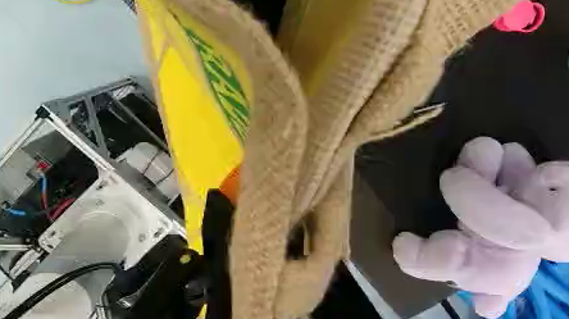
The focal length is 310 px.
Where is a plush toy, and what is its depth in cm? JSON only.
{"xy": [523, 212], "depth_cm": 39.7}
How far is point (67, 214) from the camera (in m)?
0.652
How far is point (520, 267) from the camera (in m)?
0.443
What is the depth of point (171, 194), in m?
0.764
